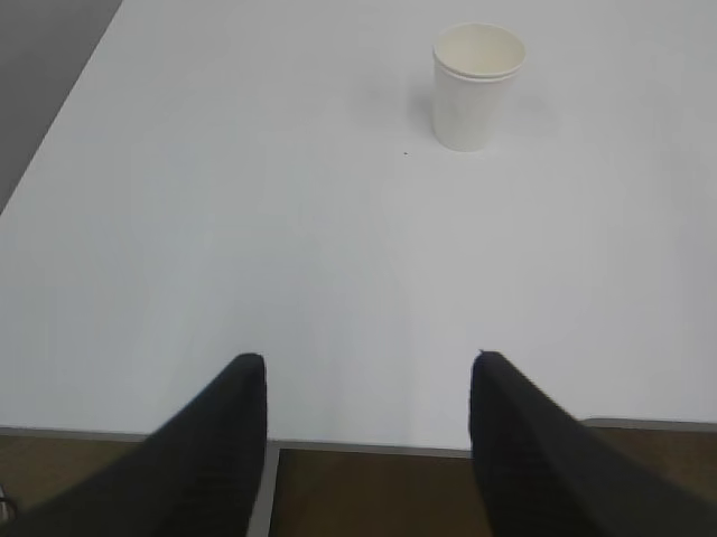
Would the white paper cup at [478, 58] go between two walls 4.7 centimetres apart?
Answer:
No.
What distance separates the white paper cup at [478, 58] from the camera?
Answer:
48.0 centimetres.
